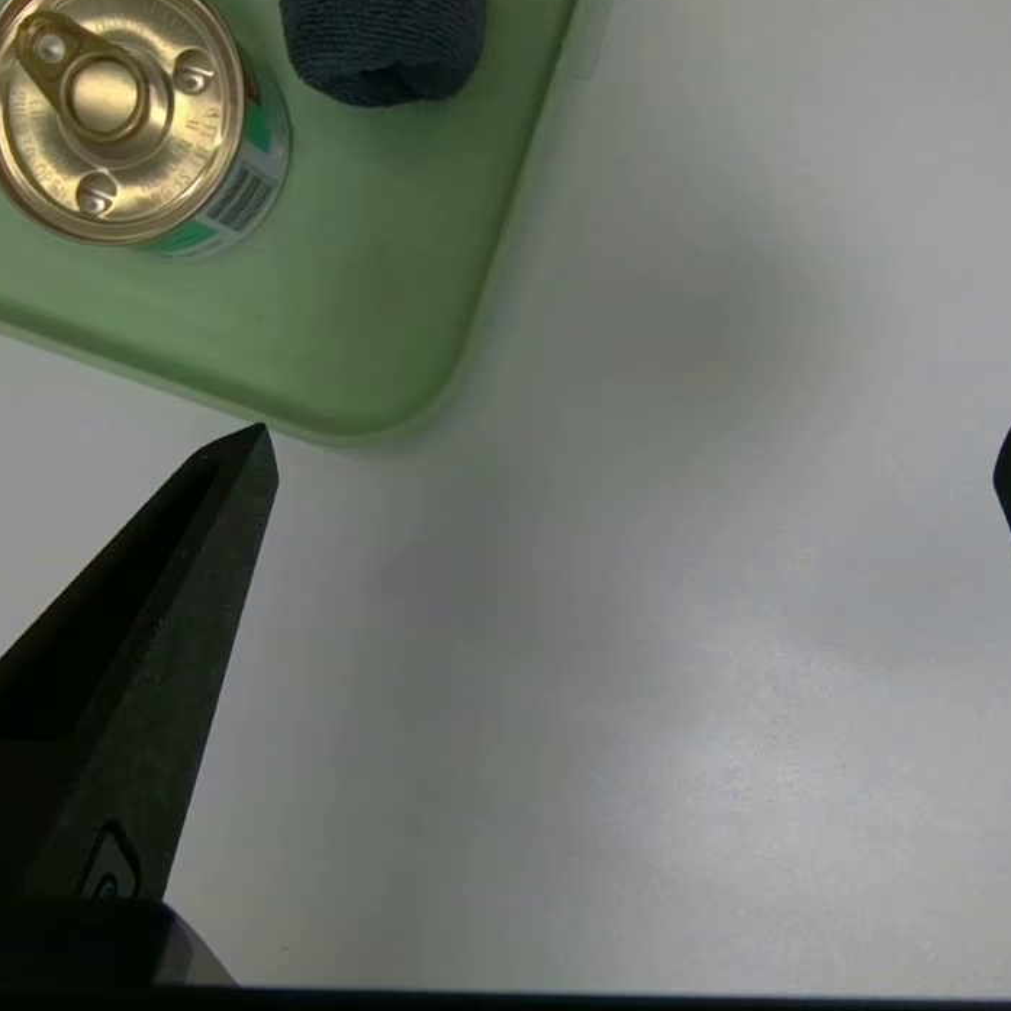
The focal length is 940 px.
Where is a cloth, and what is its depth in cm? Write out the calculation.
Pixel: (386, 22)
Edge pixels: (286, 36), (483, 36)
Size in pixels = 483 − 286 = 197 px
True size ≈ 4.5 cm
Depth = focal length × true size / size in pixels = 940 × 4.5 / 197 = 21.5 cm
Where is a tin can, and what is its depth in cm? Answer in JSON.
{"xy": [134, 131], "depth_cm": 21.7}
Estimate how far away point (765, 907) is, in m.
0.251
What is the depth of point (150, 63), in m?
0.216
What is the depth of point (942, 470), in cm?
24.0
